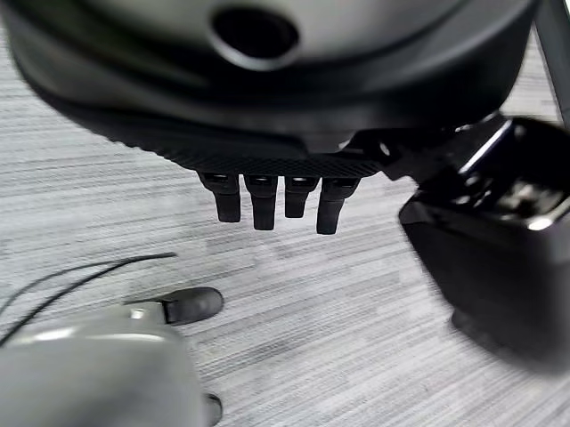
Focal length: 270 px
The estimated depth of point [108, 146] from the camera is 0.53m.
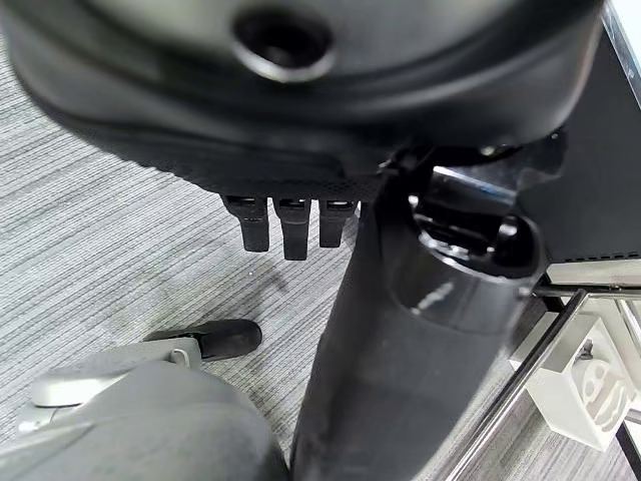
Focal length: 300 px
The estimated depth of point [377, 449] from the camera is 0.10m.
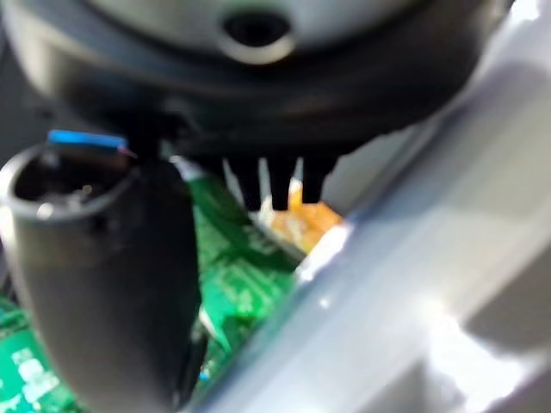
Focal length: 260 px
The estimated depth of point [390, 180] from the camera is 0.08m.
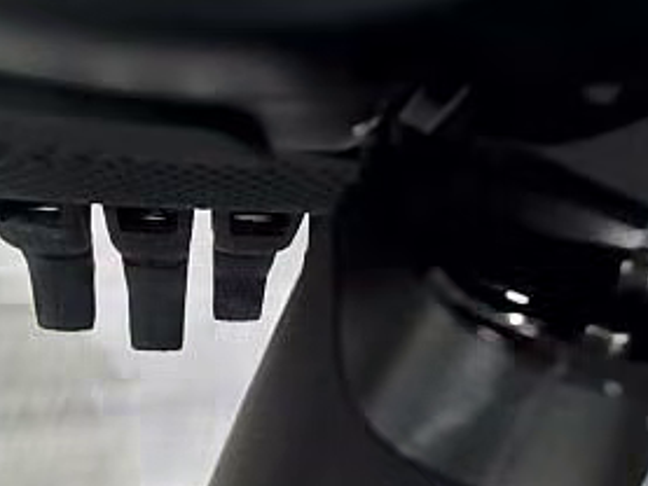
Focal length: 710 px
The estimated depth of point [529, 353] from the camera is 0.07m.
